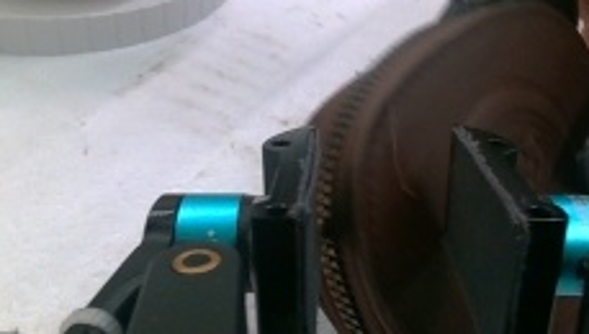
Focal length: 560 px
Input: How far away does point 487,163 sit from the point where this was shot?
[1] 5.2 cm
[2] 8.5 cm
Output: [2]
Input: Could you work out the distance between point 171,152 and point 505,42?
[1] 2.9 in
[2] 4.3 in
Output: [2]
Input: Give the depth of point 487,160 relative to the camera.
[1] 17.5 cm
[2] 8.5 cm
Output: [2]
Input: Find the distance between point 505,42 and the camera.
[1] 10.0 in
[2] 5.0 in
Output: [2]
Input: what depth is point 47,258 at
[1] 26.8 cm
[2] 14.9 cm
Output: [2]
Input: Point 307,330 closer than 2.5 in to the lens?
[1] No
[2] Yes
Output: [1]
